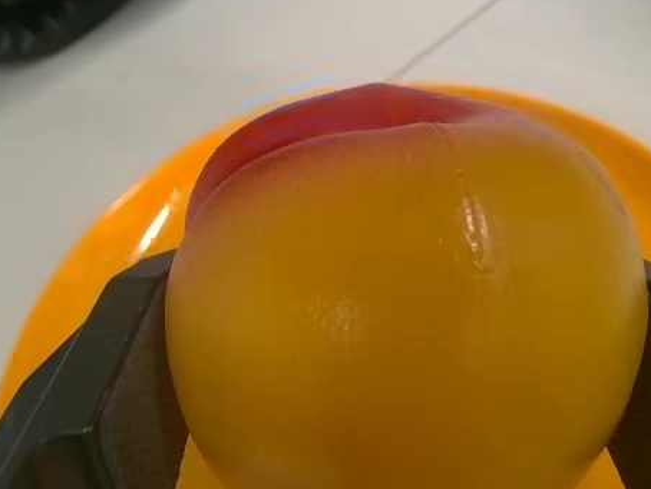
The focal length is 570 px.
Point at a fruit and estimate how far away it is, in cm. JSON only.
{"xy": [406, 329], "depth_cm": 6.2}
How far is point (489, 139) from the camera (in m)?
0.071
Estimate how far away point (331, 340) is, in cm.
6.2
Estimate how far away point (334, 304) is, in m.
0.062
